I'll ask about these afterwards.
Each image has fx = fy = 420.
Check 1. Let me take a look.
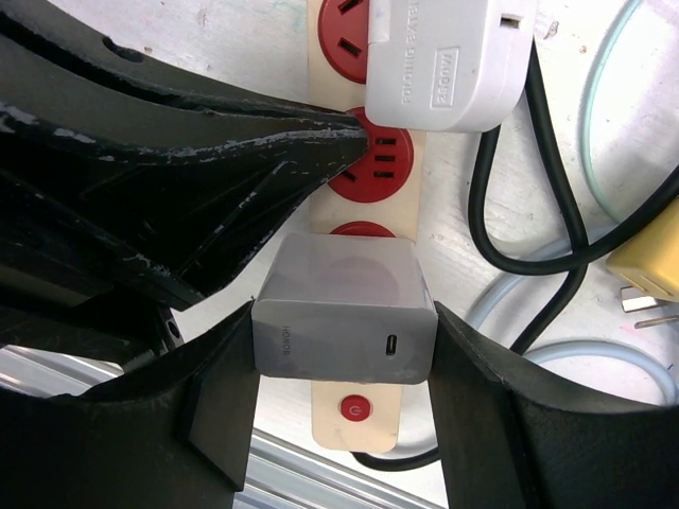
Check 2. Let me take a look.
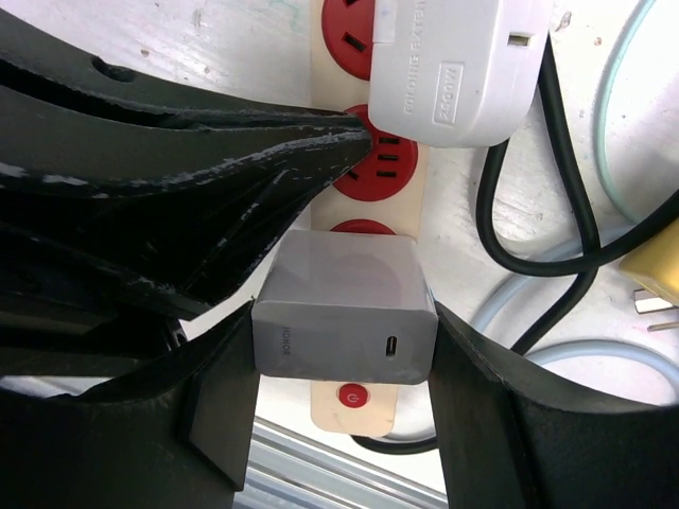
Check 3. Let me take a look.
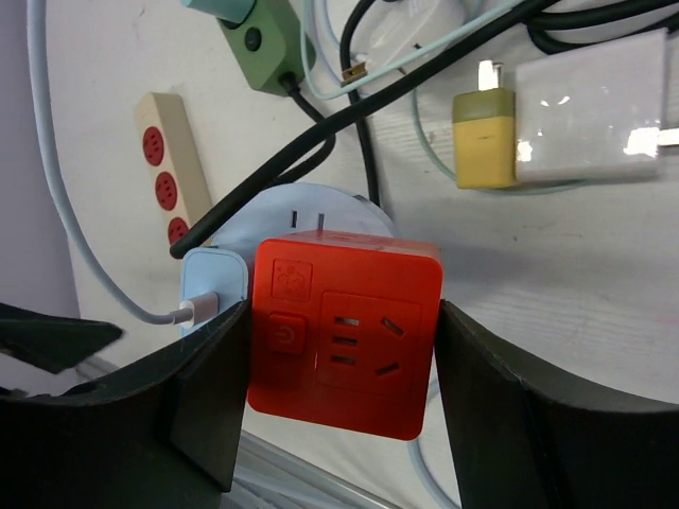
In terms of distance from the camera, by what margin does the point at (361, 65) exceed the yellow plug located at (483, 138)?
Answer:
6.5 cm
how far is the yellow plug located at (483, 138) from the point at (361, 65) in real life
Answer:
10.6 cm
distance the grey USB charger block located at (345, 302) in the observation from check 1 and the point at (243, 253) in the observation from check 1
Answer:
4.4 cm
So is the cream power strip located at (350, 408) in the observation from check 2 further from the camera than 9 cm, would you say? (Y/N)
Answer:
Y
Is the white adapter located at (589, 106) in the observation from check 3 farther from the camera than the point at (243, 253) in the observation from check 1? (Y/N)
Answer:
Y
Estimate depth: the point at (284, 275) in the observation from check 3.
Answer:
12.9 cm
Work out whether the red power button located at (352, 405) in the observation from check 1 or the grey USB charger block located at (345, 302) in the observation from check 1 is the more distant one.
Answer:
The red power button
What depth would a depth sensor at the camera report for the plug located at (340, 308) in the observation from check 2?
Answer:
12.0 cm
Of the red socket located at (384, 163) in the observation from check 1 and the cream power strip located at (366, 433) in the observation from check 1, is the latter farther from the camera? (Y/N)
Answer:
Y
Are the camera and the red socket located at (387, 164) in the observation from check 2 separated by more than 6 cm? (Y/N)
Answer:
Y
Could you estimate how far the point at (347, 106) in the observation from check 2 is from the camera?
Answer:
15.3 cm
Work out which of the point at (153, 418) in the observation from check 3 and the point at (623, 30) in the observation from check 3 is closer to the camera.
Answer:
The point at (153, 418) in the observation from check 3
